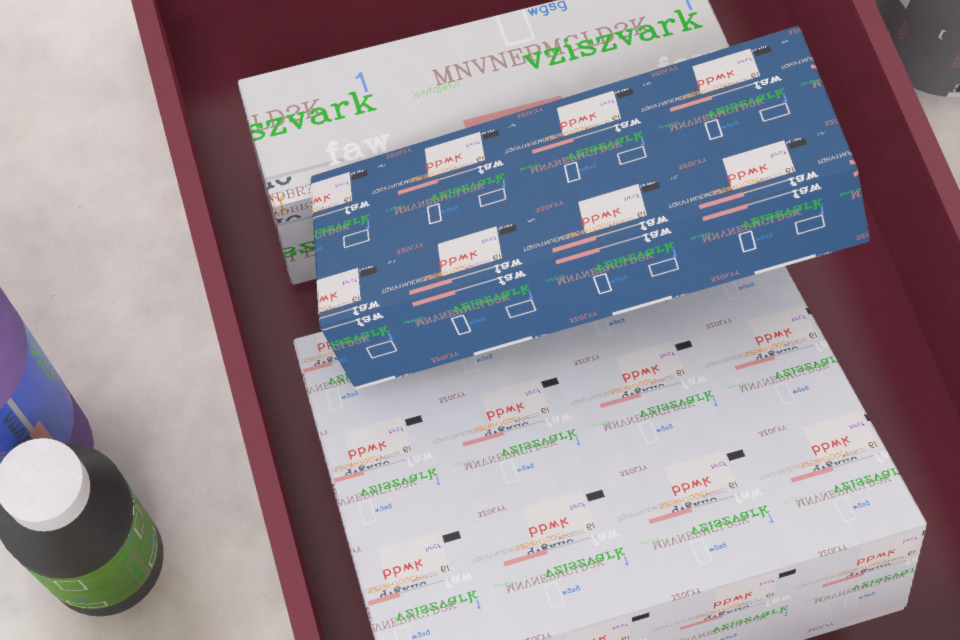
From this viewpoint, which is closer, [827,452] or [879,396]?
[827,452]

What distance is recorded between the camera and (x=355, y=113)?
26.46 inches

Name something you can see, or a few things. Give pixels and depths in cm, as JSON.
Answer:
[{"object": "box", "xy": [622, 481], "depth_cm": 59.4}]

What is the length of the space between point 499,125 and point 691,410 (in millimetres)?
135

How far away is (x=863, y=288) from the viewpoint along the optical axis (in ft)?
2.365

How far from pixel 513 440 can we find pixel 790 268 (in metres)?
0.182

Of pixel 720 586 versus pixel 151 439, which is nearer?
pixel 720 586

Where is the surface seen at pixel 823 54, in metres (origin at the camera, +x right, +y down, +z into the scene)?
(0.155, -0.120, 0.741)

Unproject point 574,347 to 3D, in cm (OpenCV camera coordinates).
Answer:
(3.7, 1.1, 63.5)

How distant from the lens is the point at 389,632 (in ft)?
1.845

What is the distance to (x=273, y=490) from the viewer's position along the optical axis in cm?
60.9

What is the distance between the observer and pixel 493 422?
0.615 m

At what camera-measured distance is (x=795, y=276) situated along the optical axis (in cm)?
72.3

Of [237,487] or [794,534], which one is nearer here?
[794,534]

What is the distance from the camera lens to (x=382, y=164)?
2.132 feet

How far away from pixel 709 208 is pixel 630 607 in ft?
0.468

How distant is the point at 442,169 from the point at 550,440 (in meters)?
0.115

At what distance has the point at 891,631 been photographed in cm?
66.5
